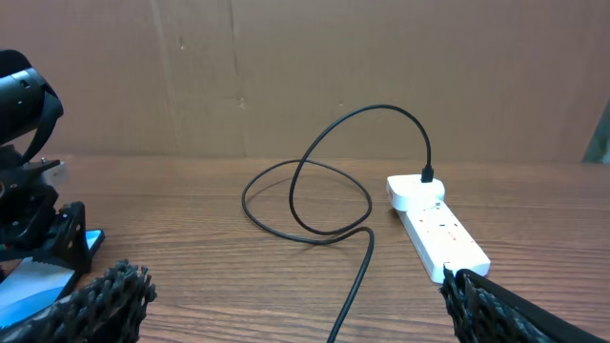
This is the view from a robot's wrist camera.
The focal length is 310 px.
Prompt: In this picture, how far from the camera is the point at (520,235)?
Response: 395 mm

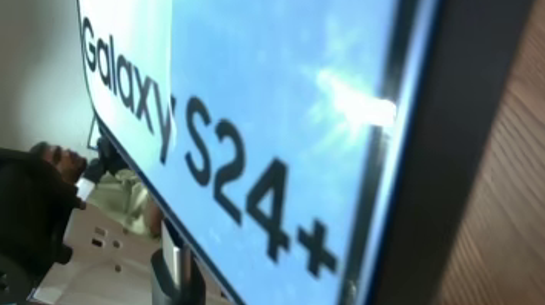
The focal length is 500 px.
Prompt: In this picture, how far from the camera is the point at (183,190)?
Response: 53 mm

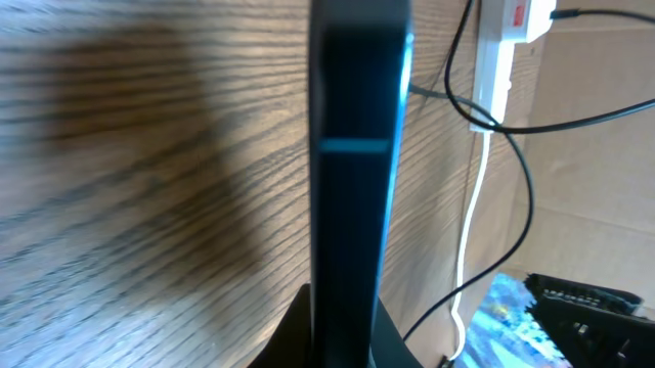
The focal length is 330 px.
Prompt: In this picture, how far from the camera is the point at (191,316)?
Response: 145 mm

